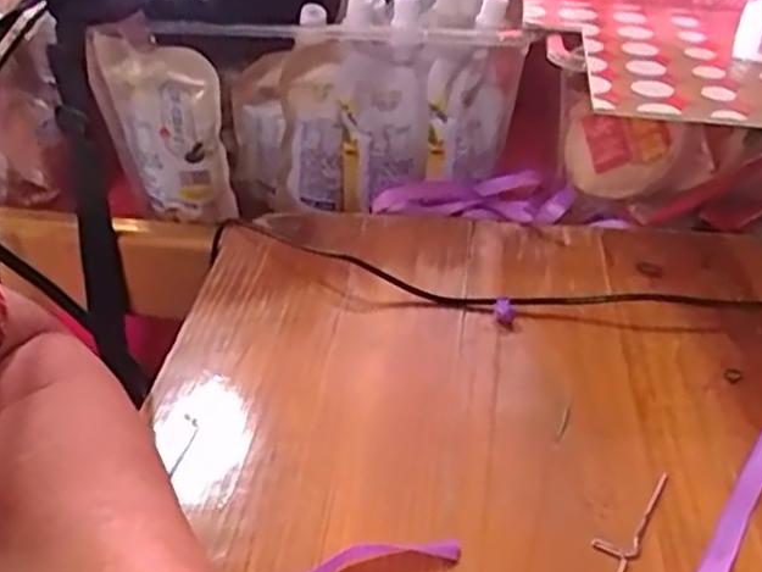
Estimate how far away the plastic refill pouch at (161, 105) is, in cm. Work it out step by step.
Endpoints: (137, 14), (204, 223)
Physical size ≈ 14.6 cm
Size in pixels = √((204 − 137)² + (223 − 14)²) = 219 px
Focal length ≈ 820 px
Depth = focal length × physical size / size in pixels = 820 × 14.6 / 219 = 54.7 cm
